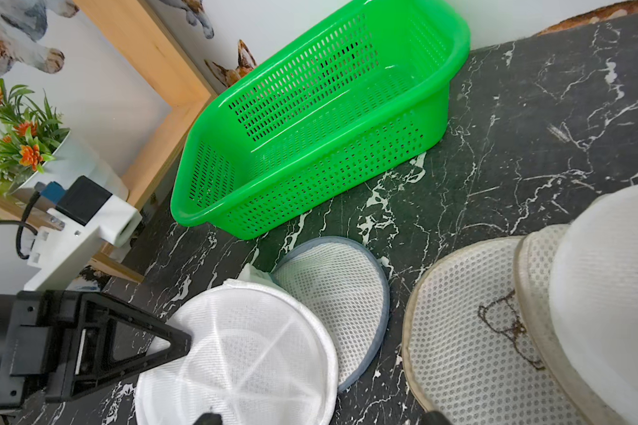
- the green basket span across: 0.36 meters.
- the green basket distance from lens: 0.50 meters.
